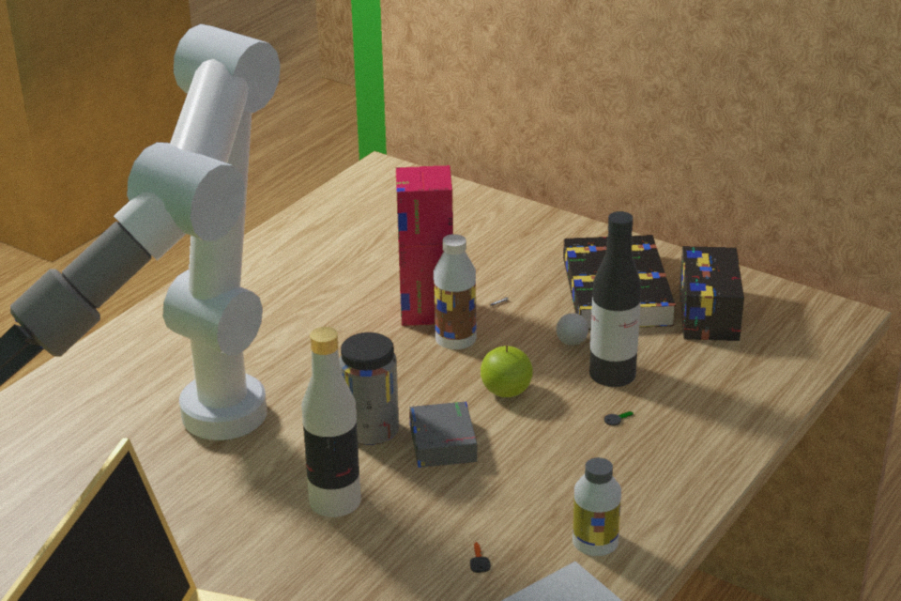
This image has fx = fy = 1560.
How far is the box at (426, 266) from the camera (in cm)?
215.2
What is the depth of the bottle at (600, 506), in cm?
169.6
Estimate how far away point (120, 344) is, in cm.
208.8
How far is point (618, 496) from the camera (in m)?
1.693
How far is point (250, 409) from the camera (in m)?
1.903
